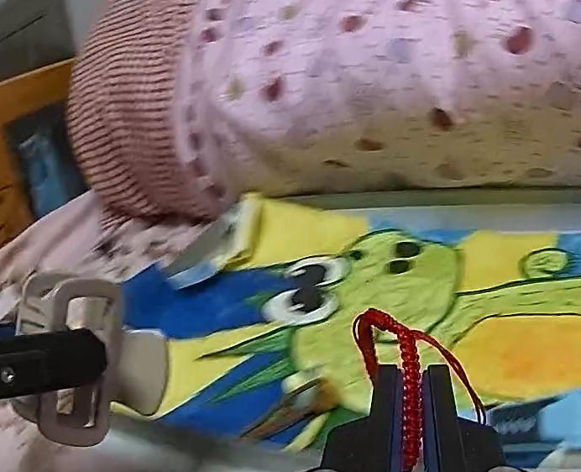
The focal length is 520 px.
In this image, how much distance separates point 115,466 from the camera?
26.4cm

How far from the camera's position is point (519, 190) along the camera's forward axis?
35.7cm

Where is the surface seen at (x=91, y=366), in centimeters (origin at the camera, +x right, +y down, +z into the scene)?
(-6.7, 4.1, 15.7)

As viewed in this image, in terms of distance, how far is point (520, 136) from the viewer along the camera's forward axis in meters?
0.30

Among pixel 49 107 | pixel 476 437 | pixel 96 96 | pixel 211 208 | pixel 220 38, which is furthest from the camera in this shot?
pixel 49 107

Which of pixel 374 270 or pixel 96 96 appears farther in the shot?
pixel 96 96

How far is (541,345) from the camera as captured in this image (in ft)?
0.85

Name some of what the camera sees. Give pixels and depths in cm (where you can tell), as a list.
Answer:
- red braided cord bracelet (410, 403)
- green cartoon drawing (418, 285): 34.1 cm

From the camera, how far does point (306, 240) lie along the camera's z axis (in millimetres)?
432

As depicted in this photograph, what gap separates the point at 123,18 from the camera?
0.55m

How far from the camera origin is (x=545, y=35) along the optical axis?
25.8 centimetres

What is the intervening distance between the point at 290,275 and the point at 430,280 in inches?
4.39

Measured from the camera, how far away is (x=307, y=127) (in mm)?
379

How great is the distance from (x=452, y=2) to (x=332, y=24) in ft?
0.31

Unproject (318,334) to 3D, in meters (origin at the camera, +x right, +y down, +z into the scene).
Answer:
(0.017, 0.063, 0.327)

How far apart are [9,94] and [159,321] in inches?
17.24

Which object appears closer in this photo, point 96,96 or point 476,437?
point 476,437
